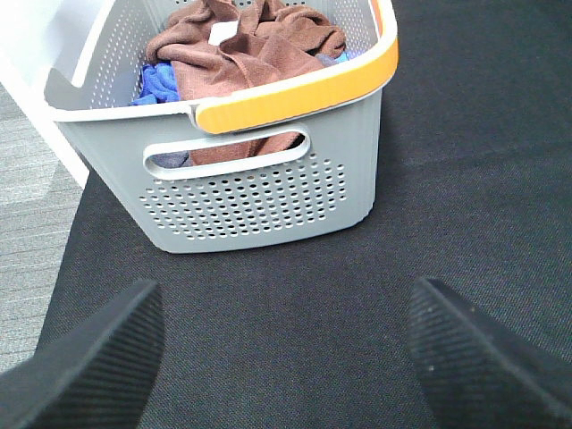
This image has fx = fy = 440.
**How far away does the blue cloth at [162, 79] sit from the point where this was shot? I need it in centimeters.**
49.7 cm

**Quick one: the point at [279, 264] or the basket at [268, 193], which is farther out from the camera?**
The point at [279, 264]

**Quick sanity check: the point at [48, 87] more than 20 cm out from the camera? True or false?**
True

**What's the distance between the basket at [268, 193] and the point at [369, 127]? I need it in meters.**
0.096 m

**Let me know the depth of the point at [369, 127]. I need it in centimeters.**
33.4 cm

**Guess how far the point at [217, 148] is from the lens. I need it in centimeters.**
39.2 cm

